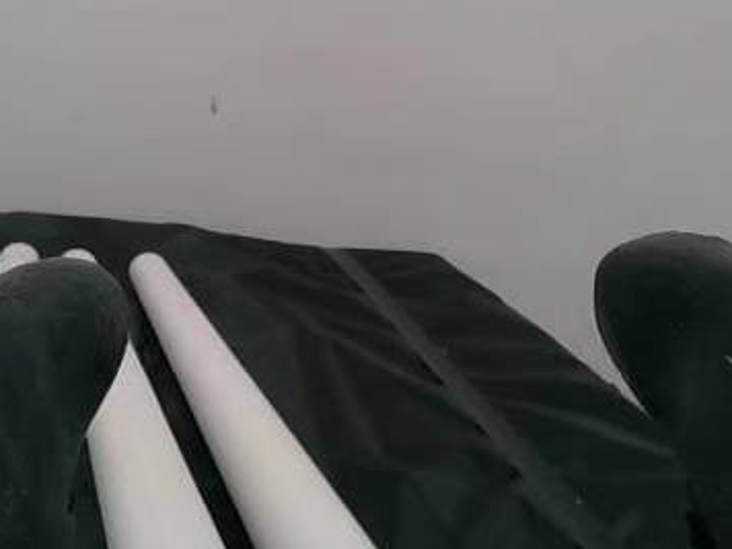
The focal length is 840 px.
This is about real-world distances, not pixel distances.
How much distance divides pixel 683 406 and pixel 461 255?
654 millimetres

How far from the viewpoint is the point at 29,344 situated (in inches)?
2.94

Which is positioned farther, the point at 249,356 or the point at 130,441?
the point at 249,356

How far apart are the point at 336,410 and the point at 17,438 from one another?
363 millimetres

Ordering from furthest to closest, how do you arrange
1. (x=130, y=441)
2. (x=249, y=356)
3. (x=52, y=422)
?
(x=249, y=356), (x=130, y=441), (x=52, y=422)

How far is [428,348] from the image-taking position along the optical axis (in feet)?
1.762

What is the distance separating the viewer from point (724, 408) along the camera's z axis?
0.081 m

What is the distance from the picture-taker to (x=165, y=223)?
63.9 cm

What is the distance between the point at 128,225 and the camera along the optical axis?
62.7 cm

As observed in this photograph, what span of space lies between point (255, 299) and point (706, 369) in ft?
1.560

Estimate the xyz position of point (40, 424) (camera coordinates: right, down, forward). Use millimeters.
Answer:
(-29, 14, 74)

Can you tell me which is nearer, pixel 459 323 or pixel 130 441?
pixel 130 441

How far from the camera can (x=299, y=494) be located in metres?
0.296

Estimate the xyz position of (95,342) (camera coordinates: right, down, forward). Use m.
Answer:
(-0.030, 0.007, 0.090)

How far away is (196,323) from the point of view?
0.447 meters

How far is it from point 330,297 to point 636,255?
0.489 metres

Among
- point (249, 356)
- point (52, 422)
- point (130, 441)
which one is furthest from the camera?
point (249, 356)

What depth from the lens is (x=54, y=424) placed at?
0.256 ft

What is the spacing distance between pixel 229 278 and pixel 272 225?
0.105 meters

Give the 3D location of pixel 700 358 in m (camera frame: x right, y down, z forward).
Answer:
(0.033, 0.008, 0.085)

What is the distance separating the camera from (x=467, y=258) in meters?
0.742

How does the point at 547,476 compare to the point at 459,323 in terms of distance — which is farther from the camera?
the point at 459,323
